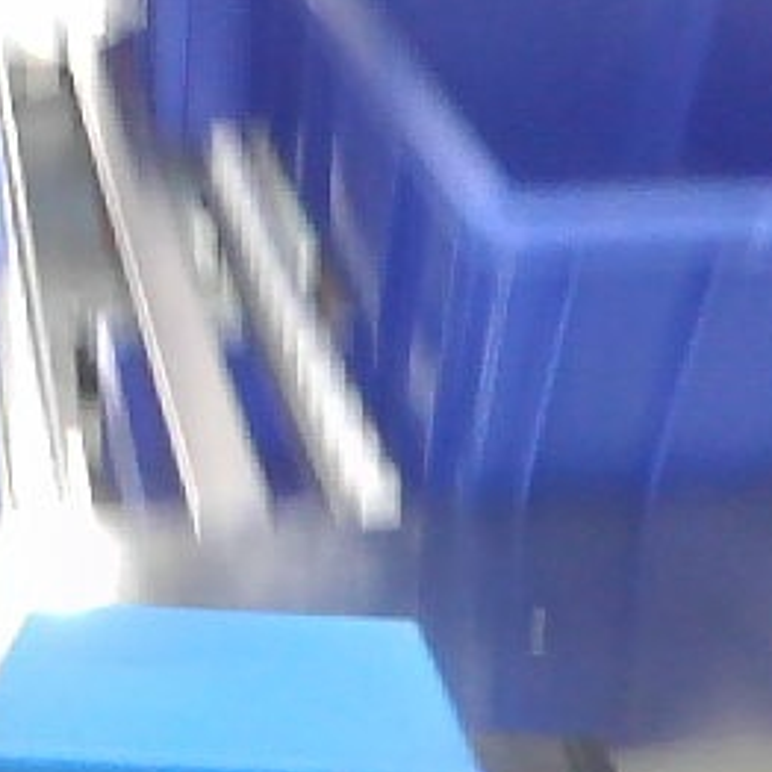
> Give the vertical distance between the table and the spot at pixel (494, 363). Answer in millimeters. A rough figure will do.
63
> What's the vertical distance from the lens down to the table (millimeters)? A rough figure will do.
314
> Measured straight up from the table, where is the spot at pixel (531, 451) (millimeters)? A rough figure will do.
19
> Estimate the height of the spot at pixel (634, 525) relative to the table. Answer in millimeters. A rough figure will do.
0
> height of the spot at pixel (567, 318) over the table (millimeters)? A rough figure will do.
86
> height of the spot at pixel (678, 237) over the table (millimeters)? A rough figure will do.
126
